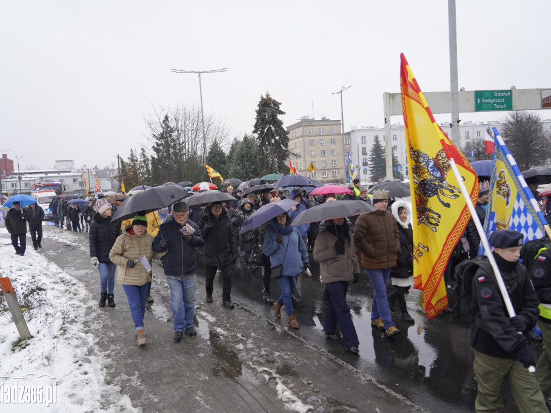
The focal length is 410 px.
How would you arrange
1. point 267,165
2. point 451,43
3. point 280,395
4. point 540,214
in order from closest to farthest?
point 540,214
point 280,395
point 451,43
point 267,165

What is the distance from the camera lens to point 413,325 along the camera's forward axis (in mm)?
6492

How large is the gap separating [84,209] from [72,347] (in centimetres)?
1476

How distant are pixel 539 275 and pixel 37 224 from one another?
56.8 ft

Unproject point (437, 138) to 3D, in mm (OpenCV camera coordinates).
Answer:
(1983, -828, 5071)

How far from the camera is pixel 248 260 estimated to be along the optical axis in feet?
34.0

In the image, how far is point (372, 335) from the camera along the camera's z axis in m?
6.21

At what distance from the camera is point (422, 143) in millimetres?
5260

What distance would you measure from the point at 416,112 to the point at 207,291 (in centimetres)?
530

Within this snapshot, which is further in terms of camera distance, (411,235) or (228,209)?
(228,209)

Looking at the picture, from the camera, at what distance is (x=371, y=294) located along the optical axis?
8430 mm

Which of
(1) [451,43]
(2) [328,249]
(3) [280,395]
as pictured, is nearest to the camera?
(3) [280,395]

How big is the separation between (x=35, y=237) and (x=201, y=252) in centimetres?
823

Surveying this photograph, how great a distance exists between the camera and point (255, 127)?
1226 inches

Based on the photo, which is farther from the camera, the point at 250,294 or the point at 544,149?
the point at 544,149

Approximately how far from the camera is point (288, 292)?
22.4ft

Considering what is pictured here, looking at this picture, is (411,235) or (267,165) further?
(267,165)

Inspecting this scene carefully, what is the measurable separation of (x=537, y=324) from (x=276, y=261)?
12.0 feet

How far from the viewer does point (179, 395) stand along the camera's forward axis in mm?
4679

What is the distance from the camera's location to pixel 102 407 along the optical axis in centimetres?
444

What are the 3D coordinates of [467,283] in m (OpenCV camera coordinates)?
(1.66, 0.66, 3.59)

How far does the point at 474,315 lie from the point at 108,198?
400 inches

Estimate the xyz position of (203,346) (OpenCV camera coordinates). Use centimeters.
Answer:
(-107, 208, 609)
